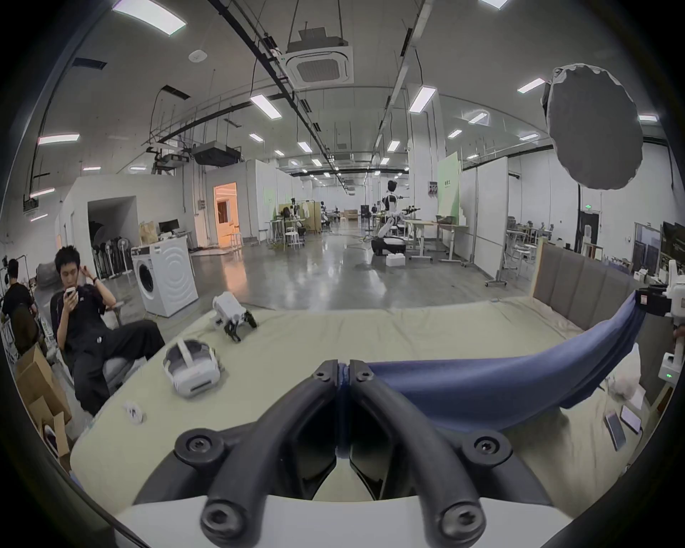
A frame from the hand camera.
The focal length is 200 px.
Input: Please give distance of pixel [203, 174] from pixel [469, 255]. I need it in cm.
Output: 839.3 cm.
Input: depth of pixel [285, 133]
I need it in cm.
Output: 590.8 cm.
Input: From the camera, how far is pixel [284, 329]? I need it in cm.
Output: 81.2 cm.
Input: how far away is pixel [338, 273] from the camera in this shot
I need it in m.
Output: 3.135 m.
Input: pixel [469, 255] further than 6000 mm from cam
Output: No.
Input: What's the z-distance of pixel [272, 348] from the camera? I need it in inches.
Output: 27.3 in.
